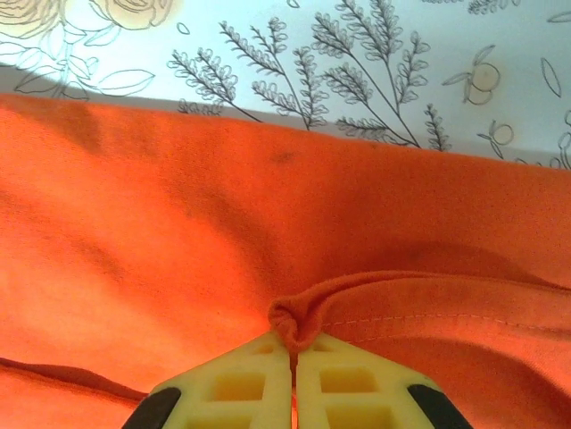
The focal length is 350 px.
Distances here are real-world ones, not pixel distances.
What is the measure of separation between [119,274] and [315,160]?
0.244 ft

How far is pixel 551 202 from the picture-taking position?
0.110m

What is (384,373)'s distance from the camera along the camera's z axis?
0.068 m

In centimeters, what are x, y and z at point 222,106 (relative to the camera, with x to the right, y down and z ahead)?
(-2.3, -3.7, 12.1)

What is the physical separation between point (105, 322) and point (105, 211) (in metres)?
0.038

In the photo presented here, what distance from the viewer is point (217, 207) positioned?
112mm

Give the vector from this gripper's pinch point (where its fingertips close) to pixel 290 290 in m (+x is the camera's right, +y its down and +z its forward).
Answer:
(0.000, -0.011, 0.021)

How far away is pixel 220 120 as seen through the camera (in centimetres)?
11.4

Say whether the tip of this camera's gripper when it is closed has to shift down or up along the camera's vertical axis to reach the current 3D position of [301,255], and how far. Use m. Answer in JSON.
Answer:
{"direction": "up", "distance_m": 0.022}

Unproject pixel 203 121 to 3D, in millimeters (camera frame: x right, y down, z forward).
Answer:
(-27, -30, 113)

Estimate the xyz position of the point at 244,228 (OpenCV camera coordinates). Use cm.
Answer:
(-1.4, 0.5, 11.2)

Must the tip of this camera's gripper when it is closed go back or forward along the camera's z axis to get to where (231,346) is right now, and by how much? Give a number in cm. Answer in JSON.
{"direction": "forward", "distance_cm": 2.3}

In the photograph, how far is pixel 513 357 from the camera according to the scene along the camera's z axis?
4.39 inches

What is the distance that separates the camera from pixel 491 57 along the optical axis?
11.5cm

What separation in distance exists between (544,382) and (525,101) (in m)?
0.094

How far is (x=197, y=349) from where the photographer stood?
0.118 m

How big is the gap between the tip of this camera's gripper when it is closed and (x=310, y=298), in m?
0.015

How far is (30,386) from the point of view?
0.123 meters

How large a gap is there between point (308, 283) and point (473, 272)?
55 millimetres

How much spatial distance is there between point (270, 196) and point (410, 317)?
2.30 inches

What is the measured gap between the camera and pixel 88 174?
0.110m

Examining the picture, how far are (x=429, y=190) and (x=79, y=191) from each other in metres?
0.113
